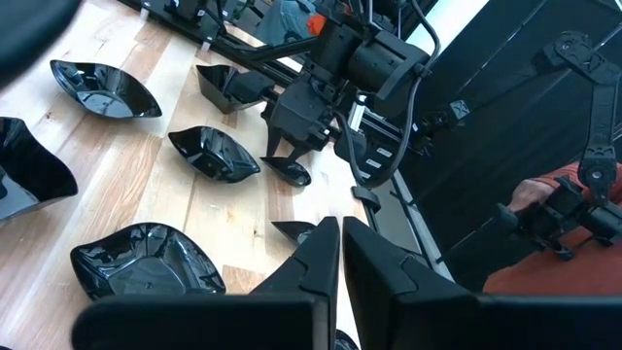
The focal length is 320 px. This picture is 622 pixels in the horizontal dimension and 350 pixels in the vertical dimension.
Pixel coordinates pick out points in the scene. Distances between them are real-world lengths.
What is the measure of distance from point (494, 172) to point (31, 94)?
2307mm

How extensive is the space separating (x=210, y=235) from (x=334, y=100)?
0.207 m

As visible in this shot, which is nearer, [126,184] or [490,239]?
[126,184]

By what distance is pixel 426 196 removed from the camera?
2494mm

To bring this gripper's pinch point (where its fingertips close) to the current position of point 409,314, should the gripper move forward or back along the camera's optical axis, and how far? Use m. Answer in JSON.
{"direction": "back", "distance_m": 0.057}

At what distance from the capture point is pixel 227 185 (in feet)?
1.258

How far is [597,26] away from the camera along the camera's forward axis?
1.780 m

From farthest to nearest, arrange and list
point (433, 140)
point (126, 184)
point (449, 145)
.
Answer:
point (449, 145) → point (433, 140) → point (126, 184)

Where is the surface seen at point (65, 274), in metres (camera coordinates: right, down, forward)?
(-0.180, 0.070, 0.227)

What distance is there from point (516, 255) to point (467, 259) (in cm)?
30.3

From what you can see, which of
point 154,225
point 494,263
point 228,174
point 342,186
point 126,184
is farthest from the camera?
point 494,263

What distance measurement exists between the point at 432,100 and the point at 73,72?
9.179 feet

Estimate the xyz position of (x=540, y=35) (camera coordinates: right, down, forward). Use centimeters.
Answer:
(149.4, -93.5, 204.1)

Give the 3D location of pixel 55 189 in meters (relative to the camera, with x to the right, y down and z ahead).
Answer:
(-0.196, 0.008, 0.238)

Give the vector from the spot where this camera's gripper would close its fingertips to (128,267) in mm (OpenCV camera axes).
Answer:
(-150, 49, 127)

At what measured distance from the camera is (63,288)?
0.221 meters

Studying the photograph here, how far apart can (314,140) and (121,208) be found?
0.226 meters

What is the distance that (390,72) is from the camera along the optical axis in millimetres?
313

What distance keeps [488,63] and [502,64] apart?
12.3 cm

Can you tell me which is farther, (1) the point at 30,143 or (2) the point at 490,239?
(2) the point at 490,239

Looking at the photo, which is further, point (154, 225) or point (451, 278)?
point (451, 278)

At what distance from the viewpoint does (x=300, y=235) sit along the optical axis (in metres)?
0.382

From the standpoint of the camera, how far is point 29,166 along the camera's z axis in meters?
0.245

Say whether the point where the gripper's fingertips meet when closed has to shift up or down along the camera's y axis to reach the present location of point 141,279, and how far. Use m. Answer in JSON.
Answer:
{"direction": "down", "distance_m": 0.058}

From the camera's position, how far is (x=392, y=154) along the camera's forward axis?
2.660ft

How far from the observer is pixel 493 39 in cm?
234.5

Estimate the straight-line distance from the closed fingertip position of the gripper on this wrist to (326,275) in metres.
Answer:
0.045
